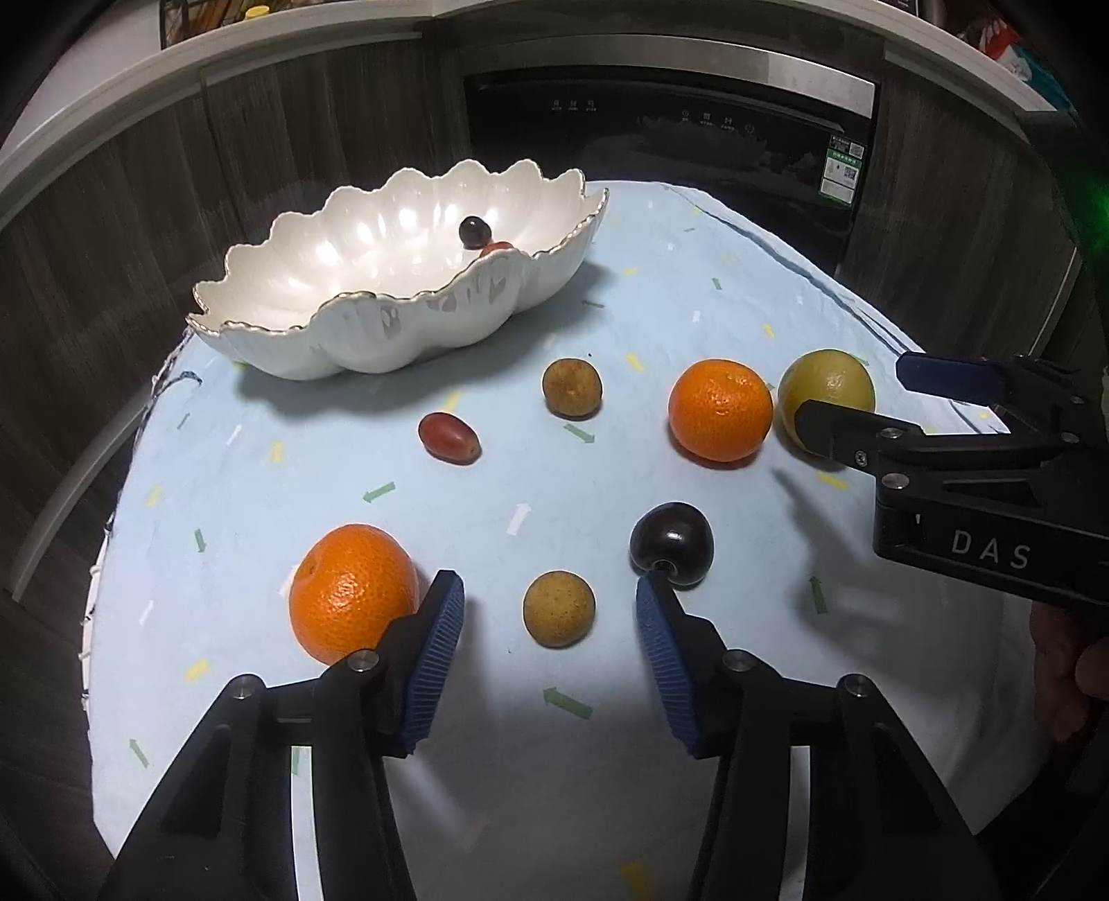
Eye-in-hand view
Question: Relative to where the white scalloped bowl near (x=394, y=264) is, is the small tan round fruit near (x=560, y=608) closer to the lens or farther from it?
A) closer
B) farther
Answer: A

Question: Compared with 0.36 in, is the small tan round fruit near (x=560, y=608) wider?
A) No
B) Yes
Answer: B

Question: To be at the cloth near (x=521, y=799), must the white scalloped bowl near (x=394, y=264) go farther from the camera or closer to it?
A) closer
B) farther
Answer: A

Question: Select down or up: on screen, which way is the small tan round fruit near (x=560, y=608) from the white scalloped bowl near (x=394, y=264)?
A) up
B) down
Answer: B

